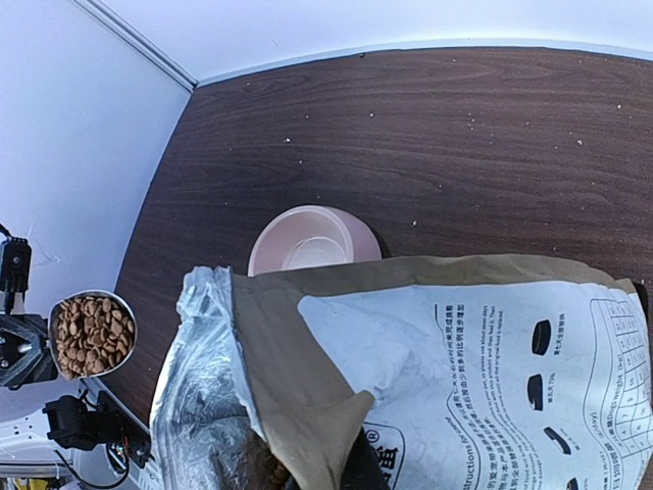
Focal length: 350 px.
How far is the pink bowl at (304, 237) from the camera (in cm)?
42.2
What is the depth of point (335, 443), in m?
0.071
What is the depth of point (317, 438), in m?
0.076
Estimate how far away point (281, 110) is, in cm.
55.9
